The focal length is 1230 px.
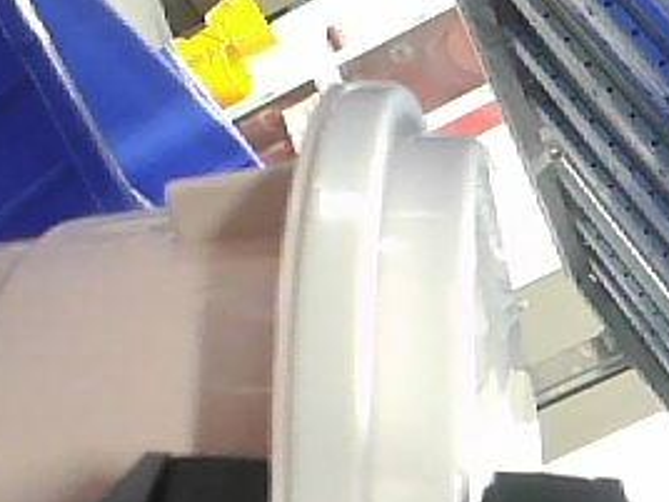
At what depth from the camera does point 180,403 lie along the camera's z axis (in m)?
0.124

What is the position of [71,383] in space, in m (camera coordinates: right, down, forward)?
(-0.027, 0.014, 0.127)

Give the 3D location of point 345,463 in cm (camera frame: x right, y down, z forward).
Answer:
(0.1, 1.8, 10.2)

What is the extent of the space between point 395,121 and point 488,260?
17 millimetres

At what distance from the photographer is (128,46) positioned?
896 mm

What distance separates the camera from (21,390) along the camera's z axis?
0.127m

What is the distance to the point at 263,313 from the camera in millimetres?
128

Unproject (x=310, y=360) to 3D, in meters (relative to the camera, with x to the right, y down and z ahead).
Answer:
(-0.002, 0.009, 0.105)

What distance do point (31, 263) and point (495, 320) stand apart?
5.4 centimetres

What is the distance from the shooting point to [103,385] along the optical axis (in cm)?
12.6

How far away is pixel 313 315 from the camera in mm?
107

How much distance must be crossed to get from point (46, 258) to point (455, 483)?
61mm

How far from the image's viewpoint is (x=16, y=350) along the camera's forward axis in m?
0.130

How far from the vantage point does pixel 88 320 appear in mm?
131

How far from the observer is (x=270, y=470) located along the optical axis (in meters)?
0.109
